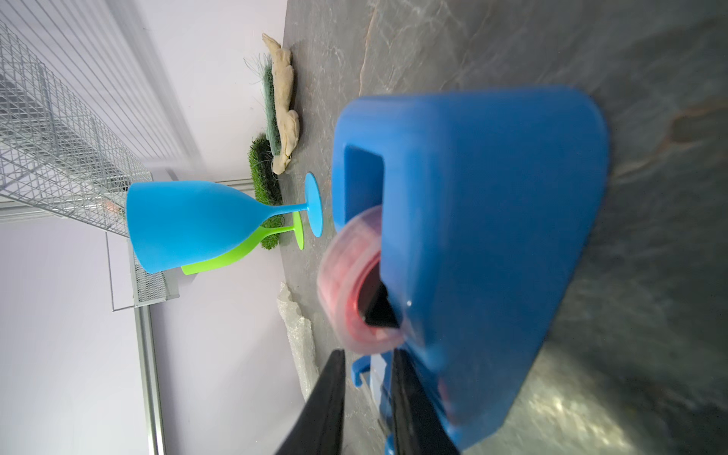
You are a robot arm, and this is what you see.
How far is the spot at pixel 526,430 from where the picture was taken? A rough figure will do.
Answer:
Around 9 centimeters.
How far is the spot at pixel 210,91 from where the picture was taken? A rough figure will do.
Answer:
Around 45 centimeters.
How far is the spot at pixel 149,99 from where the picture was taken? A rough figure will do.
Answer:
Around 44 centimeters.
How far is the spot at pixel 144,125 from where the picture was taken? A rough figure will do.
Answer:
Around 49 centimeters.
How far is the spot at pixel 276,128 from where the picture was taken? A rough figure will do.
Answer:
Around 41 centimeters.
